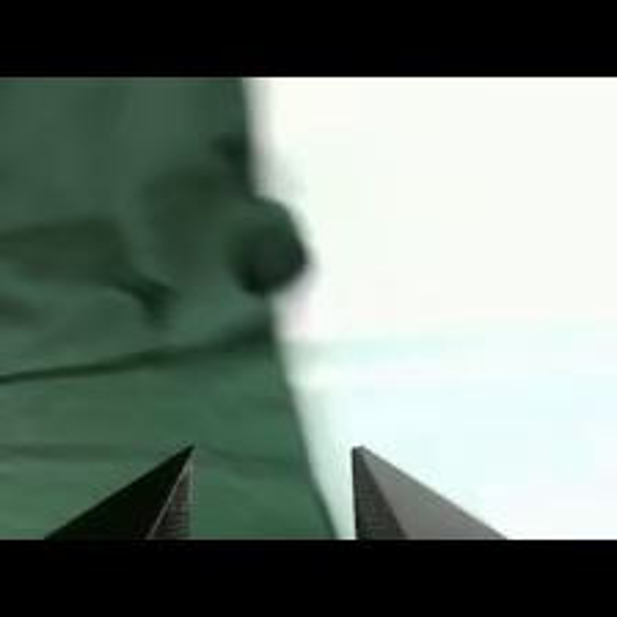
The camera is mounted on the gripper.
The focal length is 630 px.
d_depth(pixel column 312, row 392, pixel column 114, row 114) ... 0.04m
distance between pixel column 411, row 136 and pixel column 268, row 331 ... 0.10m
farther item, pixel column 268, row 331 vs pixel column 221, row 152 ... pixel column 268, row 331
